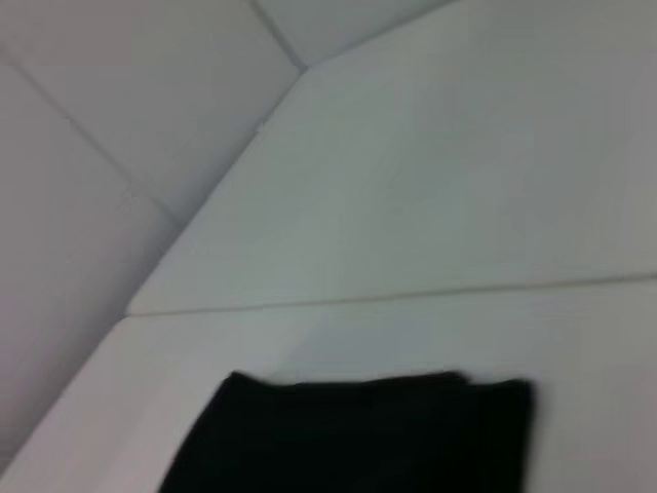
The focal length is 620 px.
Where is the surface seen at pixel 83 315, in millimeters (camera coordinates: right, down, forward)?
(-356, 96, 890)

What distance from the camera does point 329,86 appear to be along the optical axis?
1.010m

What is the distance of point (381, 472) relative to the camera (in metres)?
0.387

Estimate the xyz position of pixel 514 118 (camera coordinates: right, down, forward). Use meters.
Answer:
(0.171, -0.123, 0.594)

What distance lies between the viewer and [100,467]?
24.18 inches

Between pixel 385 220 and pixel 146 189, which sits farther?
pixel 146 189

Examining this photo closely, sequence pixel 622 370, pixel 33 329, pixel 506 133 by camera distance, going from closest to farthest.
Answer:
pixel 622 370 < pixel 506 133 < pixel 33 329

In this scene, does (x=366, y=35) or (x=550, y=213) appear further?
(x=366, y=35)

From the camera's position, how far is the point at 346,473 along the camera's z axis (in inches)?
15.92

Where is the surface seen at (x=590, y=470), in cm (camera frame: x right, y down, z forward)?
(12.6, 11.0, 30.9)

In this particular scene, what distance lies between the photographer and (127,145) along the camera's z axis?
0.941 metres

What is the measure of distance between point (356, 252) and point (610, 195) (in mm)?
234

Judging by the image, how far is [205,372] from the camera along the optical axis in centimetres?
61.1

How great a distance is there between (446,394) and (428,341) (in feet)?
0.179

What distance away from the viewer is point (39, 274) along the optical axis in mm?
852

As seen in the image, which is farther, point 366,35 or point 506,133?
point 366,35

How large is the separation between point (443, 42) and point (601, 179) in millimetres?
455

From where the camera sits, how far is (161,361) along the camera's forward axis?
0.690 meters

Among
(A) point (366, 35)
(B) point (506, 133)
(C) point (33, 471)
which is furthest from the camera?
(A) point (366, 35)

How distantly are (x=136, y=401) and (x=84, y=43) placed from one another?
533 mm

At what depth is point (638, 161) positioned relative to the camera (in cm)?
44.9

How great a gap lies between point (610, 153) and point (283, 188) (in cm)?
44.4

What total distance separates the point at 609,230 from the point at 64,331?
0.731 metres
